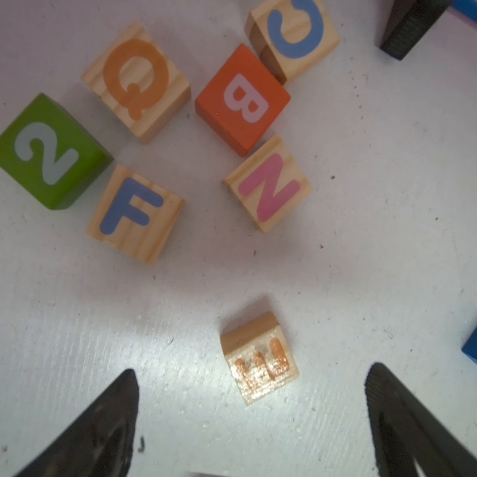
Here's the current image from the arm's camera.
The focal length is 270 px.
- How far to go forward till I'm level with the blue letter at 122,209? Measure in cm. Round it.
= 4
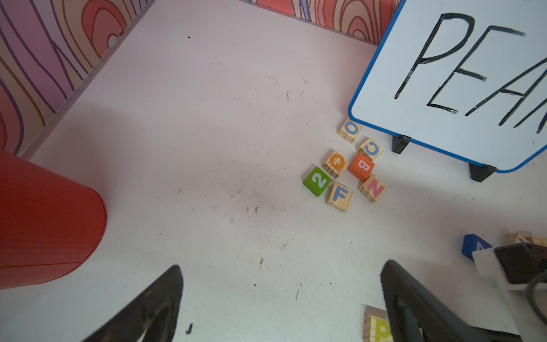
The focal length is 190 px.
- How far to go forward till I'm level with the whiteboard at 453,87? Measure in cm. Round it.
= 23
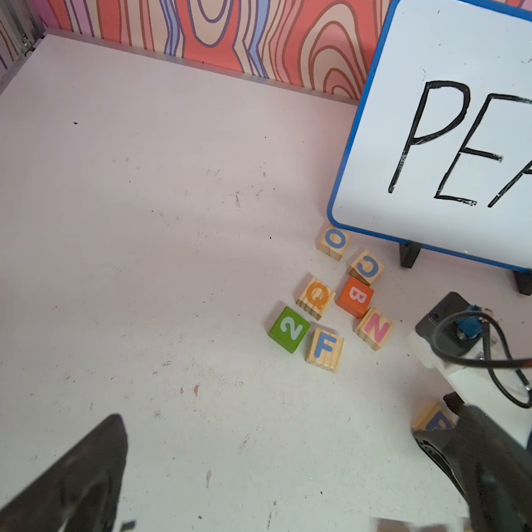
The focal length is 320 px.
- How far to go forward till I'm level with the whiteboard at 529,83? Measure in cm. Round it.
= 25
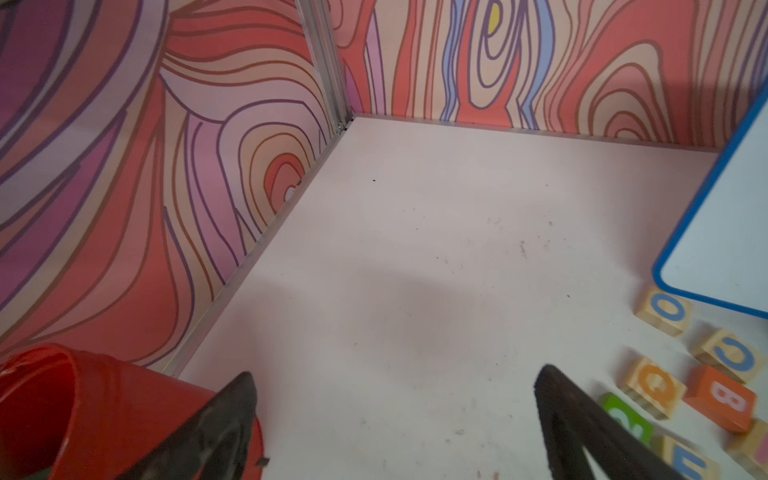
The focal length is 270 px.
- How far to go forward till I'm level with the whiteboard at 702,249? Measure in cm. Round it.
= 13
